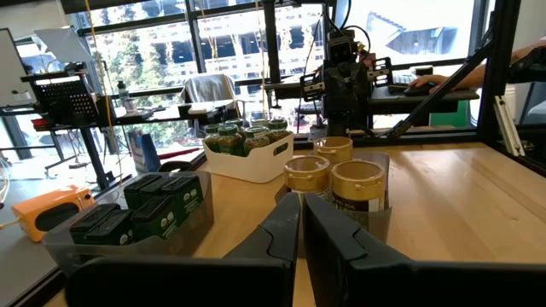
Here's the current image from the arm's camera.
<question>Without touching the camera, which way should the translucent grey plastic bin at 71,255 be moved sideways so that it's centred horizontally in the frame?</question>
<answer>Right.</answer>
<question>Does moving the translucent grey plastic bin at 71,255 to where the green-lidded spice jar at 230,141 is mean moving it farther from the camera or closer to the camera?</question>
<answer>Farther.</answer>
<question>Is the green-lidded spice jar down or up from the translucent grey plastic bin at 71,255, going by the image?</question>
<answer>Up.</answer>
<question>With fingers that open to 10cm, is the green-lidded spice jar too wide for the gripper to close around it? (Y/N)</question>
<answer>N.</answer>
<question>Moving the translucent grey plastic bin at 71,255 toward the green-lidded spice jar: is that a move to the left or to the right in this view?</question>
<answer>Right.</answer>
